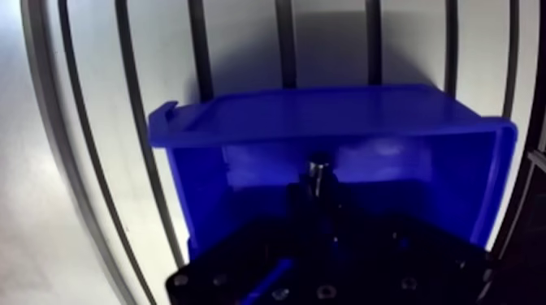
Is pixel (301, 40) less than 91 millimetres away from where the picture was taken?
no

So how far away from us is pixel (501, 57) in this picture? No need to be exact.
roughly 147 millimetres

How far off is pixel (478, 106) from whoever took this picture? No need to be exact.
roughly 164 millimetres

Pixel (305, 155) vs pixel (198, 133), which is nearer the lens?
pixel (198, 133)

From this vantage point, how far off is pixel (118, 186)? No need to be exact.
roughly 222 millimetres

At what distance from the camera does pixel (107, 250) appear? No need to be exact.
roughly 257 millimetres

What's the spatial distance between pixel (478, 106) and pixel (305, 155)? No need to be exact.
roughly 120 millimetres

